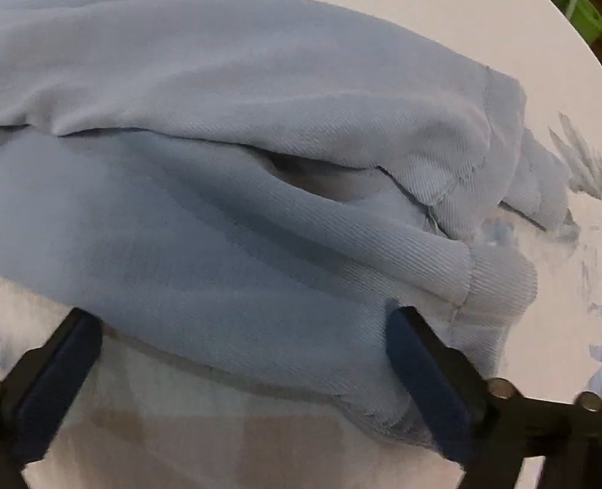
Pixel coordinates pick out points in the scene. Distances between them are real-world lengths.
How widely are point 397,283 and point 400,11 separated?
167 millimetres

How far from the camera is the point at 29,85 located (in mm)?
104

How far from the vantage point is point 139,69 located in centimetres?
11.1

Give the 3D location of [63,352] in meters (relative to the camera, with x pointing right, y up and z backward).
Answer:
(-0.058, -0.029, -0.077)

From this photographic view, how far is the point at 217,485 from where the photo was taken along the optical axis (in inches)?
3.95

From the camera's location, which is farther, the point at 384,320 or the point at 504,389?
the point at 384,320

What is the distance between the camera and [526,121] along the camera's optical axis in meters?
0.169

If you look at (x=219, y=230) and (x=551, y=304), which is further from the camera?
(x=551, y=304)

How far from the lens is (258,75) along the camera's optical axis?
0.113m

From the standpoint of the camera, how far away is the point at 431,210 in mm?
126

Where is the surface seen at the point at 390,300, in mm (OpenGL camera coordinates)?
(29, -18, -116)

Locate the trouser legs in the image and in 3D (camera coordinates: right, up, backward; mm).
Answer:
(183, 159), at (-37, 27, -112)

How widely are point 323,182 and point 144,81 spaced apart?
0.234ft

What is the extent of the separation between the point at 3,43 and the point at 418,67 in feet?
0.540

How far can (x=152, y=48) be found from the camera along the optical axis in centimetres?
11.2

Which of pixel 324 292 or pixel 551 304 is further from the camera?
pixel 551 304

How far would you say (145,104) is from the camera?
0.355 ft

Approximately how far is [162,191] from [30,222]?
0.163ft
